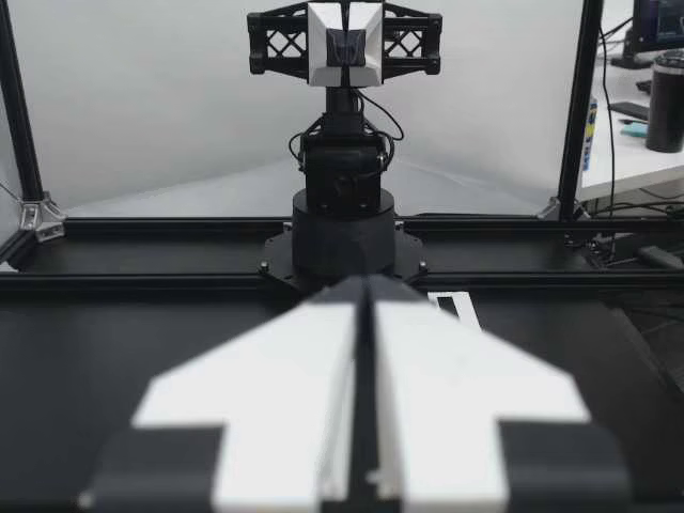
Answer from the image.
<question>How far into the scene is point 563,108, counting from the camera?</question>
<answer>The camera is 909 millimetres from point 563,108.</answer>
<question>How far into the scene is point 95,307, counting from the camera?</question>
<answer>The camera is 685 millimetres from point 95,307.</answer>
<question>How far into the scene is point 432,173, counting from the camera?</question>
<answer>The camera is 981 millimetres from point 432,173.</answer>
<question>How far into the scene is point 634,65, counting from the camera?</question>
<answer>The camera is 1791 millimetres from point 634,65.</answer>
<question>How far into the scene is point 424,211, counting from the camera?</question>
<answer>The camera is 1001 millimetres from point 424,211.</answer>
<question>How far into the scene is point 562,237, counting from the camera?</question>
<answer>The camera is 869 millimetres from point 562,237.</answer>
